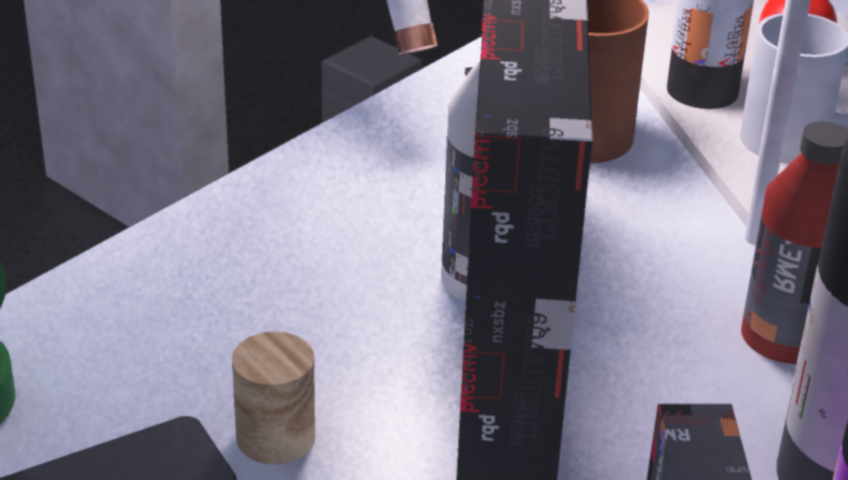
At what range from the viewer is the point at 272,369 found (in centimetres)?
98.8

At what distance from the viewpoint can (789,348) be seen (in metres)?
1.100

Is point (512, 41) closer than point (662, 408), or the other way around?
point (662, 408)

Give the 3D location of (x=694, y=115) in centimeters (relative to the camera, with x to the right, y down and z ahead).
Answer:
(22.0, -10.1, 133.8)

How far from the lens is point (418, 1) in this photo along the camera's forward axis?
125.3 cm

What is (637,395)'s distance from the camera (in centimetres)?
107.7

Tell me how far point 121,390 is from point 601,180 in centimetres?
42.2

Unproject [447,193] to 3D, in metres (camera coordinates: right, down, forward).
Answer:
(0.016, -0.032, 1.121)

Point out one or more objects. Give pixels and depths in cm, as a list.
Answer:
- bottle (791, 245): 105.5 cm

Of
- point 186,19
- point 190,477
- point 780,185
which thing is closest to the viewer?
point 190,477

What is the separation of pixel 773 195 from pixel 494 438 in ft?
0.910

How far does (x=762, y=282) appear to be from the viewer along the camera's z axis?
1087 mm

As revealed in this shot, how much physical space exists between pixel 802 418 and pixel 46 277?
0.531 metres

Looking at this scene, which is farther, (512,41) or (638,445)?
(638,445)

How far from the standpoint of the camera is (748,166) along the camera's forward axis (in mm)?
1279

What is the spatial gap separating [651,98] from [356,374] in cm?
42.5

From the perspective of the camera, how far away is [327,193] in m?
1.255

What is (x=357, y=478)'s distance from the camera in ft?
3.305
